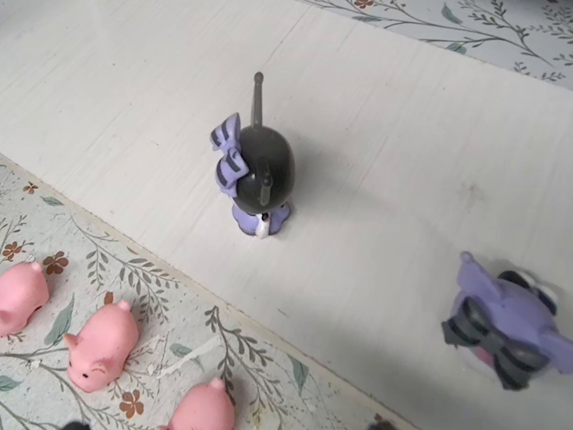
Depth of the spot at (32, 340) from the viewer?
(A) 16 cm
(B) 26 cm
B
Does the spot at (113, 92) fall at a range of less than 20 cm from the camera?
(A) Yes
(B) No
B
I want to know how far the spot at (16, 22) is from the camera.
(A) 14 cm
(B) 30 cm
B
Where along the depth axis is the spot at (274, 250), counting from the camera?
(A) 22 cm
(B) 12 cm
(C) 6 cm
A
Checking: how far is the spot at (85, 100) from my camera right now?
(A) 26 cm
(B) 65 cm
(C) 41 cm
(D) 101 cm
A
